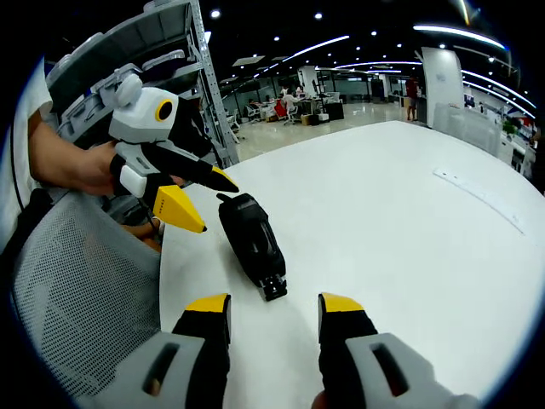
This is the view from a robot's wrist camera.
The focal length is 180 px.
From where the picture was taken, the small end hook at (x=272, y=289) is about 17.5 cm away.
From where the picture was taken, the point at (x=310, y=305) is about 16.1 cm away.
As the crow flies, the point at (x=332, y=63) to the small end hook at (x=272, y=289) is 716.0 cm.
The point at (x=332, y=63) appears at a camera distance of 455.0 cm.
